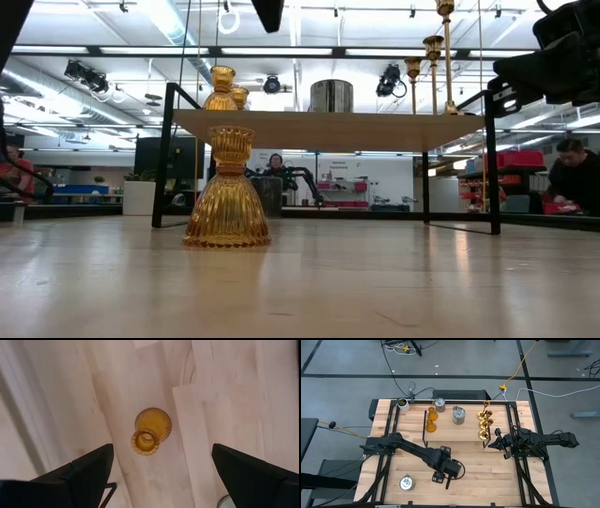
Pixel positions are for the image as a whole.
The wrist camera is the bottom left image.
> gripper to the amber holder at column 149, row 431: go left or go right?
left
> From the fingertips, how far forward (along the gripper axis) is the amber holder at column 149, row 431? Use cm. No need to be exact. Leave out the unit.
9
